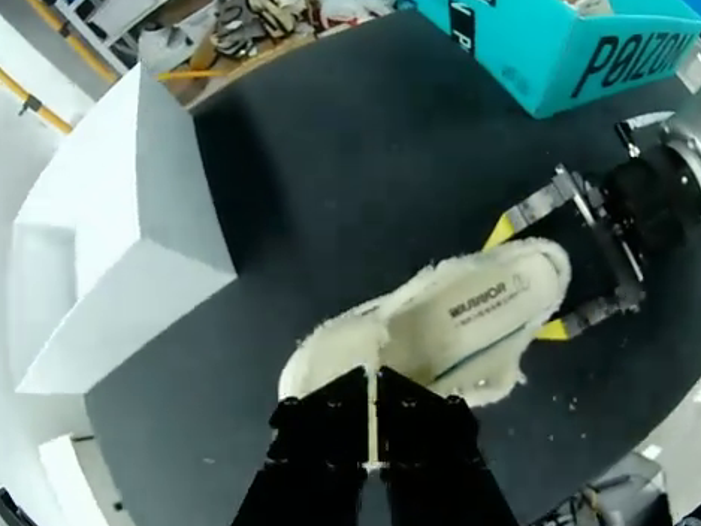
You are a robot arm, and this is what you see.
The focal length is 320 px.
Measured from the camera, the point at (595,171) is 26.4 centimetres away.
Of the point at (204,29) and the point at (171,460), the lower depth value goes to the point at (171,460).
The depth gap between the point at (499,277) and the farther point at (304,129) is 11.8 centimetres.
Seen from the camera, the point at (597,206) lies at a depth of 19.0 centimetres.
